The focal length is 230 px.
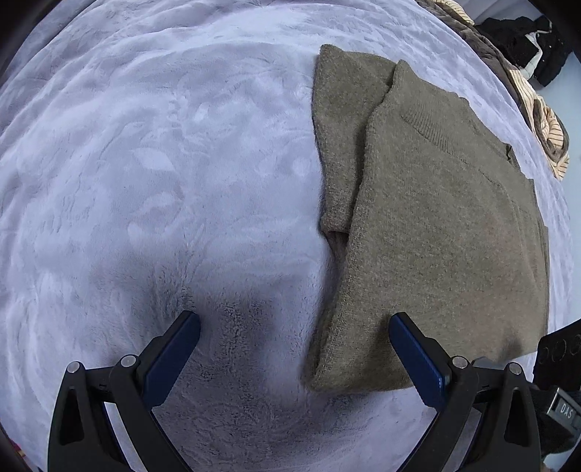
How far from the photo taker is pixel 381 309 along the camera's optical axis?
0.111 m

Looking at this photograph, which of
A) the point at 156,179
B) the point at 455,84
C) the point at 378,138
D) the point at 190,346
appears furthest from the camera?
the point at 455,84

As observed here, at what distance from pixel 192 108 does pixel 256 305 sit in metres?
0.133

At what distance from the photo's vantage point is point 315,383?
10.1cm

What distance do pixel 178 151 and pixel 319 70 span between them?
124 millimetres

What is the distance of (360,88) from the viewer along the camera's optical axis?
5.87 inches

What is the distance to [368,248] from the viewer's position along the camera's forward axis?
0.390ft

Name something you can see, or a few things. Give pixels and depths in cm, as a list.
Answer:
- pale lilac plush blanket [162, 161]: 11.6 cm
- olive-brown knit sweater [438, 224]: 13.2 cm

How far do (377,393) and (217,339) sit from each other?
0.108 m

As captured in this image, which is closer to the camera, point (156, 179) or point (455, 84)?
point (156, 179)

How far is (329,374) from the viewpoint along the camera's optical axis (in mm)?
101

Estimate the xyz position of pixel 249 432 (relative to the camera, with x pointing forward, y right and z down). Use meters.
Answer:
(0.093, -0.024, 0.112)

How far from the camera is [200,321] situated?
0.345ft

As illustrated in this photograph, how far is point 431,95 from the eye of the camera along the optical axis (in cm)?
17.1

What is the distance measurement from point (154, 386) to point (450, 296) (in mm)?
170

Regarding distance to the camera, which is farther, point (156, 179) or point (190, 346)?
point (156, 179)

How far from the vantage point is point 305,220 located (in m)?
0.130

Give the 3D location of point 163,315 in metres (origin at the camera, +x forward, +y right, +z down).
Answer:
(0.101, -0.067, 0.041)
